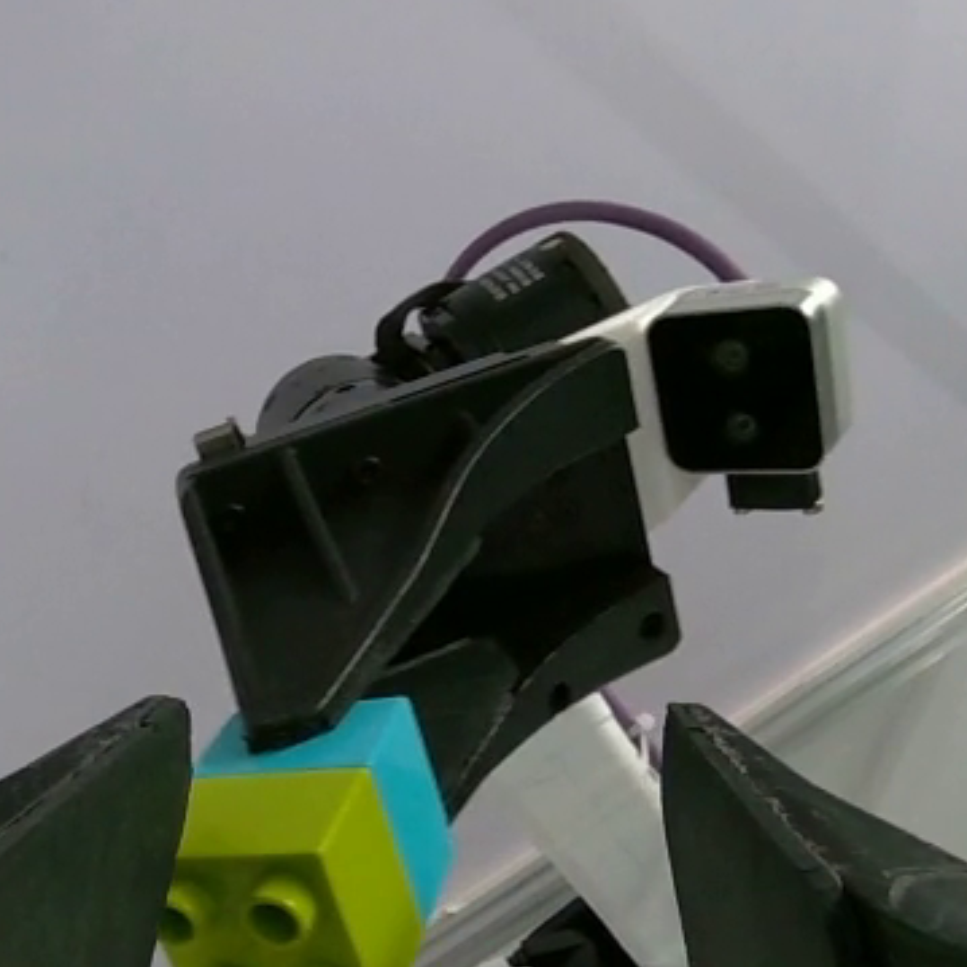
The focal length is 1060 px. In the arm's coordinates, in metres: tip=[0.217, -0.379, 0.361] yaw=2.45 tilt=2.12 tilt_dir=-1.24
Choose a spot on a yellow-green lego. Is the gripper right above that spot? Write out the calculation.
Yellow-green lego: at (292, 919)
Spot straight below the gripper: (319, 796)
Error right in the image ≈ 0.011 m, ignoring height (the point only appears left of the landing spot because of the viewpoint)
Error up in the image ≈ -0.001 m
Image right, in the arm's axes = (cos(yaw), sin(yaw)) = (cos(2.45), sin(2.45)) = (-0.770, 0.638)
Image up, in the arm's axes = (-sin(yaw), cos(yaw)) = (-0.638, -0.770)
Move = error right × image right + error up × image up = 0.011 × (-0.770, 0.638) + (-0.001) × (-0.638, -0.770) = (-0.008, 0.008) m
Target = tip + move = (0.217, -0.379) + (-0.008, 0.008) = (0.209, -0.371) m
Distance to move = √((-0.008)² + 0.008²) = 0.011 m
Lined up (within 0.02 m)? 0.011 < 0.02, so yes
